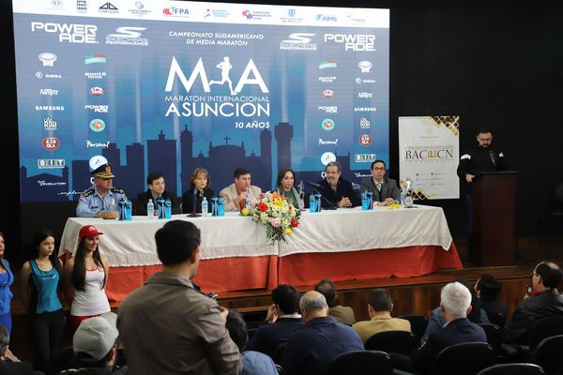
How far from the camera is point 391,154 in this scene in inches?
360

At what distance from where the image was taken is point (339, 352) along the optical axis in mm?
3326

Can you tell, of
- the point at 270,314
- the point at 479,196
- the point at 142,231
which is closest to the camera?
the point at 270,314

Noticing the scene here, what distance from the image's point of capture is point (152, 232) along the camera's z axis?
5926 millimetres

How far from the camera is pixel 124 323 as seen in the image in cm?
224

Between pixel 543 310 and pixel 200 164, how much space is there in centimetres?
456

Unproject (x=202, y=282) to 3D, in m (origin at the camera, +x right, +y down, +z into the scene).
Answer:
(-0.66, 0.80, 6.12)

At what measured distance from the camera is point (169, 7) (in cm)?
783

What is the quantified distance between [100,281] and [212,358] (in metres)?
3.04

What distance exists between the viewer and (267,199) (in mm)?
6203

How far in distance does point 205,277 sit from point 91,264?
4.37ft

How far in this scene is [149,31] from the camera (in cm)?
780

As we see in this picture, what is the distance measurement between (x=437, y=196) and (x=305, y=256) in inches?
122

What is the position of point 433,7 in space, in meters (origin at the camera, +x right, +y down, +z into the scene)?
(1.91, -2.27, 9.18)

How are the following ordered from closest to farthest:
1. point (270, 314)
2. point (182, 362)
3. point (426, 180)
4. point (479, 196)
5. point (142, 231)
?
point (182, 362), point (270, 314), point (142, 231), point (479, 196), point (426, 180)

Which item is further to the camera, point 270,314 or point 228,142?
point 228,142

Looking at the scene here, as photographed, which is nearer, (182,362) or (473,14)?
(182,362)

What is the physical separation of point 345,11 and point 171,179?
9.20ft

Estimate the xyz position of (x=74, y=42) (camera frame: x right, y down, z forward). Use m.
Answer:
(-2.12, -1.48, 7.48)

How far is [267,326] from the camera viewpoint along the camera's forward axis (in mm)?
3805

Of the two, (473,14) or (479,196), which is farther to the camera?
(473,14)

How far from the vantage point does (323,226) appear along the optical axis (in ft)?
21.2

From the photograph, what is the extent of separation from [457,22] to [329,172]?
11.2 ft
